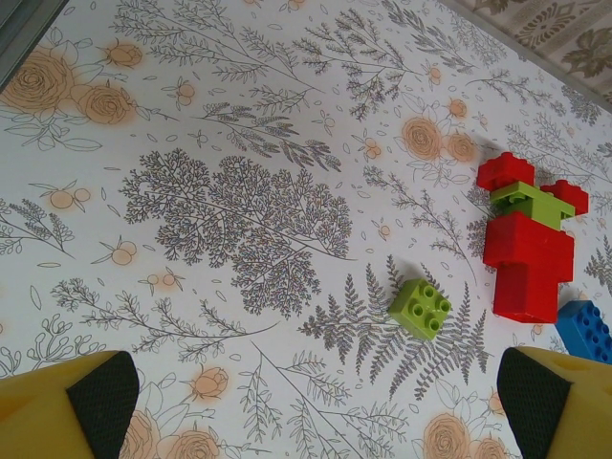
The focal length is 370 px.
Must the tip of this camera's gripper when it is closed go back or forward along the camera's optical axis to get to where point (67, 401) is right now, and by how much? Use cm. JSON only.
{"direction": "back", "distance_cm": 2.4}

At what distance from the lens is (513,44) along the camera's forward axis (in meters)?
0.400

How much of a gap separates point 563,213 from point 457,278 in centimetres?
11.2

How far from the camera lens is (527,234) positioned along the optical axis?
0.292m

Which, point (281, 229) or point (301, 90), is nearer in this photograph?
point (281, 229)

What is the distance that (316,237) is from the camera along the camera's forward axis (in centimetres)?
26.7

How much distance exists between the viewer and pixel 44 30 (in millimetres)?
235

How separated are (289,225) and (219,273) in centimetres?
5.9

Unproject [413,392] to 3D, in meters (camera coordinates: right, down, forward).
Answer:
(0.075, 0.117, 0.266)

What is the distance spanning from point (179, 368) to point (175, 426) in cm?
3.1

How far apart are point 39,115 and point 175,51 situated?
0.097m

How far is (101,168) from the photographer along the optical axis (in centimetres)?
22.9

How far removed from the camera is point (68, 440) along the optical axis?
70 millimetres

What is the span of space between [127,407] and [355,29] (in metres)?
0.327

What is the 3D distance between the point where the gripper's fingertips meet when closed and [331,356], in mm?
167

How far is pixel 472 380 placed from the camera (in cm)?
28.5

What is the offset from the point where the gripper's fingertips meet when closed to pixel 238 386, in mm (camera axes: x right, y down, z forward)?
(-45, 62, 135)

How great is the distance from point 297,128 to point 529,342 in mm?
260

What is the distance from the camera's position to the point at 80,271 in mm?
213

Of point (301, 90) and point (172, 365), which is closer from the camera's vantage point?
point (172, 365)

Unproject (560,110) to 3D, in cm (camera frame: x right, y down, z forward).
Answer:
(26.6, -12.7, 39.0)

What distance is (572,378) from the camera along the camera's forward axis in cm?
7.1

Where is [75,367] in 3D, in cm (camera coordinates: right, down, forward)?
(-5.1, 3.0, 8.1)

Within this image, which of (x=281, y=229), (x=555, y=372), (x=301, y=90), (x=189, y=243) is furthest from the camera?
(x=301, y=90)

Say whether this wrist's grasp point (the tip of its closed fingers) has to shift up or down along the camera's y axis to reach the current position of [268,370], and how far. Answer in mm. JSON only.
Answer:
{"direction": "down", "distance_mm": 55}

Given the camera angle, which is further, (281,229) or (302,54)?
(302,54)

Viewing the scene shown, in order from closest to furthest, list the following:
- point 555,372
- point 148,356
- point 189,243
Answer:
1. point 555,372
2. point 148,356
3. point 189,243
